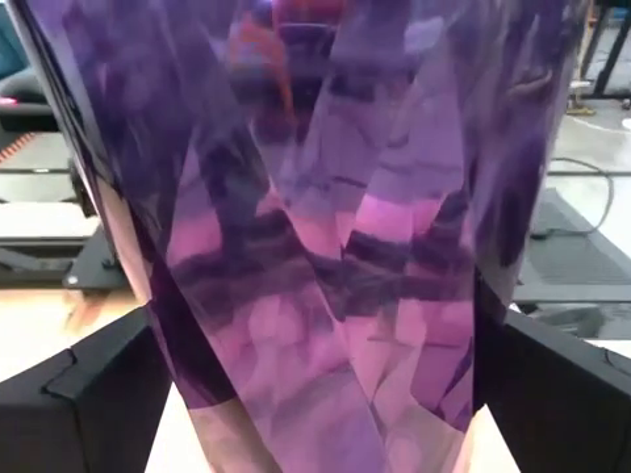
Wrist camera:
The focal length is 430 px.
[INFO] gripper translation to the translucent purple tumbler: left 8 millimeters, up 48 millimeters, back 36 millimeters
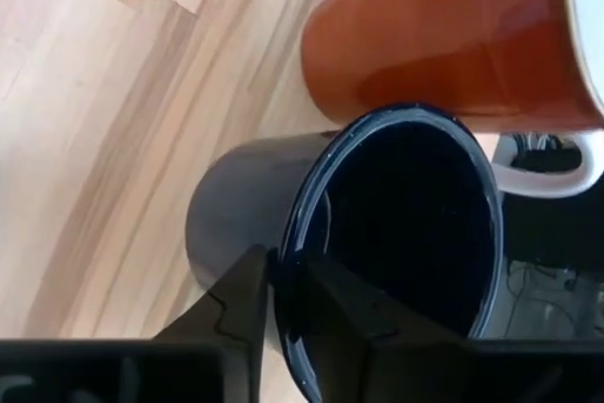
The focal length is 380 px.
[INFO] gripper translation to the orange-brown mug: right 66 millimeters, up 56 millimeters, forward 30 millimeters
